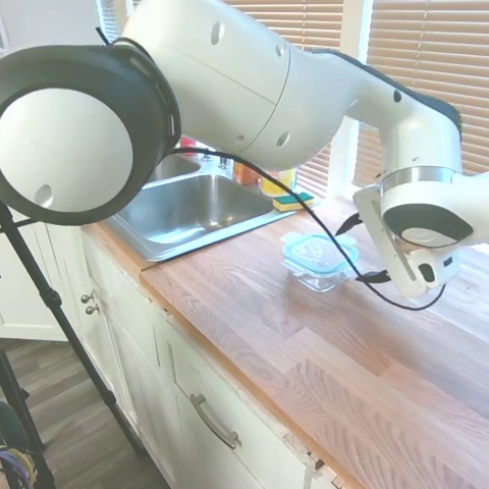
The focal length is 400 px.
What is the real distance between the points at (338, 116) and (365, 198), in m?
0.34
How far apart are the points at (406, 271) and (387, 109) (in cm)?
27.9
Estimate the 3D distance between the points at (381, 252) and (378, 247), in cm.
1.0
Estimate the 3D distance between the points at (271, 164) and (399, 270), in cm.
38.9
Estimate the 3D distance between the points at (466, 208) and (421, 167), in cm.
6.7
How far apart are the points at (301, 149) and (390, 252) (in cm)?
37.7
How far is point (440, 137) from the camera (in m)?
0.47
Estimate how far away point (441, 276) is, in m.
0.58
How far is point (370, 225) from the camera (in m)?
0.66
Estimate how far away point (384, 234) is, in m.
0.64
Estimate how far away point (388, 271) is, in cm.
66.3
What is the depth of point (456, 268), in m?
0.60
